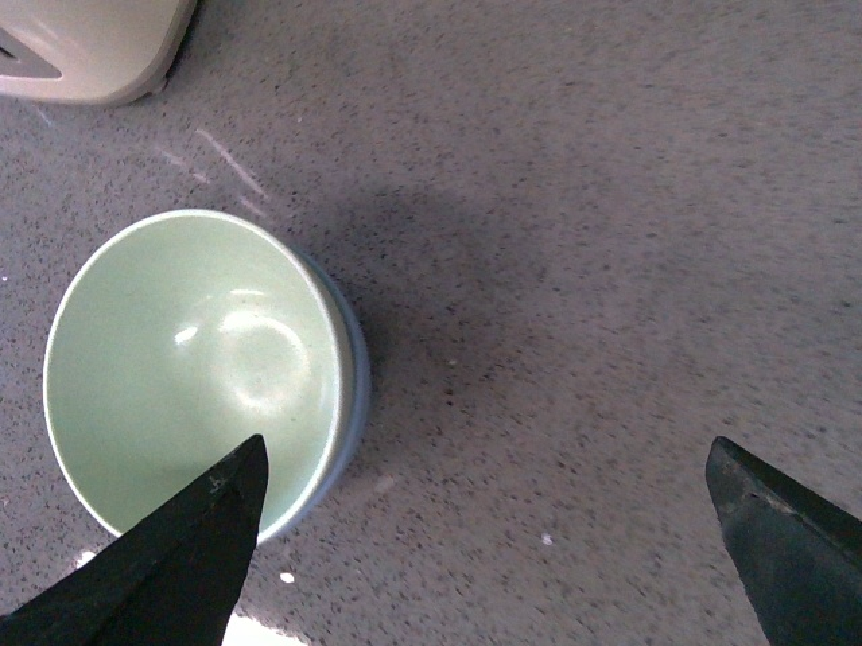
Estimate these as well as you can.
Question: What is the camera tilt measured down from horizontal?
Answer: 74°.

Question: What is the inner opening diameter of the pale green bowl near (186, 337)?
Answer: 0.118 m.

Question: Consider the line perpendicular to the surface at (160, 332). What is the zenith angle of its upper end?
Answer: 80°.

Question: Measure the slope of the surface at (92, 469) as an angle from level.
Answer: 77°.

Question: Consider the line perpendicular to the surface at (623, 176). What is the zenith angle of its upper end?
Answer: 0°.

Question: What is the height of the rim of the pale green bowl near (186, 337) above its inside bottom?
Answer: 0.076 m.

